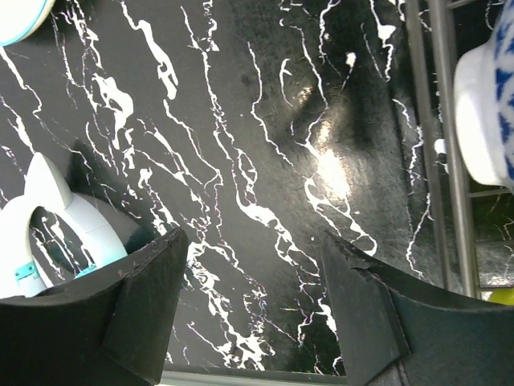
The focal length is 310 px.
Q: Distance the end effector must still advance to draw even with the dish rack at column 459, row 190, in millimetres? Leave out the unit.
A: 40
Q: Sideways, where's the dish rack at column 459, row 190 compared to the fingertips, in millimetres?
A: right 121
